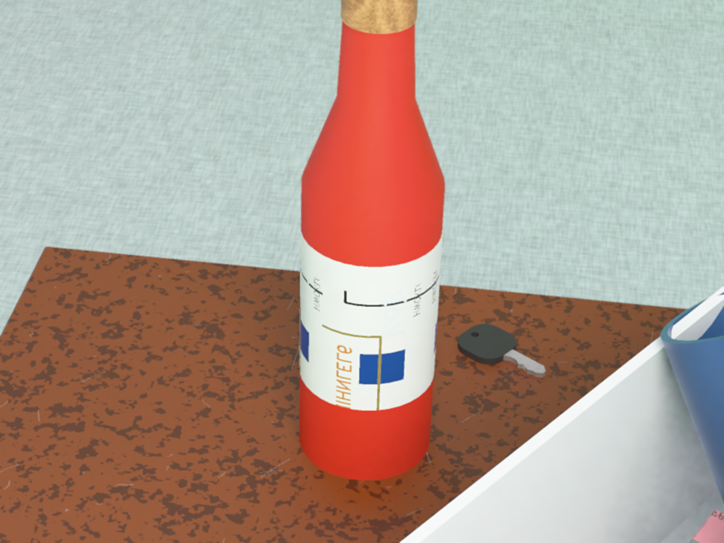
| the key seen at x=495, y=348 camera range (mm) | 894 |
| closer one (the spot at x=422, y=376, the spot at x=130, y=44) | spot at x=422, y=376 |
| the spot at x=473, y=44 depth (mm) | 2875 |
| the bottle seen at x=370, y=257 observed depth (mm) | 749 |
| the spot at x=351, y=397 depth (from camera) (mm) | 791 |
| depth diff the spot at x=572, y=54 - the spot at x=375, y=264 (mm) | 2104 |
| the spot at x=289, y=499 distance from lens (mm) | 805 |
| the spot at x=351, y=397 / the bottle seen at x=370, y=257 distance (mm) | 74 |
